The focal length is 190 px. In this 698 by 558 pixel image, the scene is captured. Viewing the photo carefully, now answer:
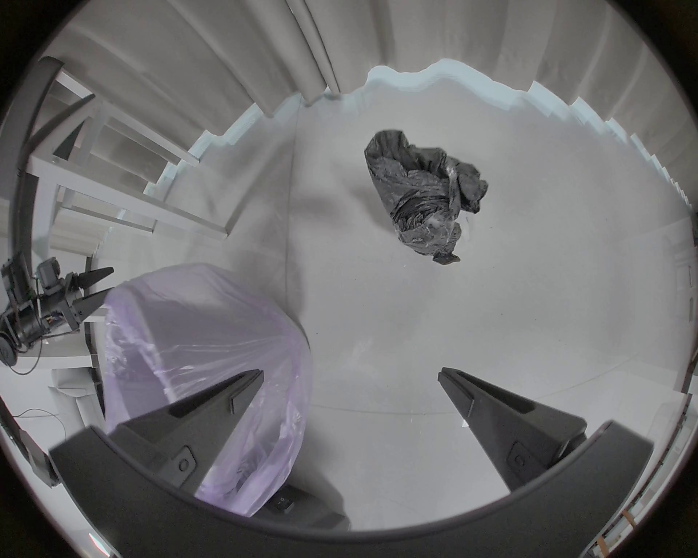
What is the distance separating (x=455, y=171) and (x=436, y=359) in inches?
9.89

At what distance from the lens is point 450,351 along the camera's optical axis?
0.253m

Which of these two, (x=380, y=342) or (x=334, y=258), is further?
(x=334, y=258)

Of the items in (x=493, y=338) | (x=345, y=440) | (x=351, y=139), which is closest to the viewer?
(x=493, y=338)

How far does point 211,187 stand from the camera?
0.425m

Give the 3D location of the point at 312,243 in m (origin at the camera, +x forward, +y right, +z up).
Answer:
(0.326, -0.063, 0.064)

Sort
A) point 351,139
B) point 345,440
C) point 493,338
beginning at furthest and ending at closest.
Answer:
point 351,139
point 345,440
point 493,338

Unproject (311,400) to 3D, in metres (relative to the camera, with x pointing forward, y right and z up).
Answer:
(0.302, -0.066, -0.218)

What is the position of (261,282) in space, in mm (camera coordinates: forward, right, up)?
(347, -168, -5)

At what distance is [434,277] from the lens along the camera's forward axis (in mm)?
271

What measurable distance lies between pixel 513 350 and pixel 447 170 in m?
0.288

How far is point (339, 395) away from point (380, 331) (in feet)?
0.441

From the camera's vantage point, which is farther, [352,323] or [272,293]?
[272,293]

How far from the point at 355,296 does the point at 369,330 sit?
5.8 centimetres

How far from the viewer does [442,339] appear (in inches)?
10.19

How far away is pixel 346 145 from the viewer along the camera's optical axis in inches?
12.96

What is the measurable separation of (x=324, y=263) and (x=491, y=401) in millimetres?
290

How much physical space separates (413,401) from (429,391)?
0.031 metres

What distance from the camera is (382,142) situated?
0.116m

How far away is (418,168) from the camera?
5.05 inches

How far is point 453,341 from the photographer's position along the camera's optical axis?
254mm

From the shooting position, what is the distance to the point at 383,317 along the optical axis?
0.286 metres
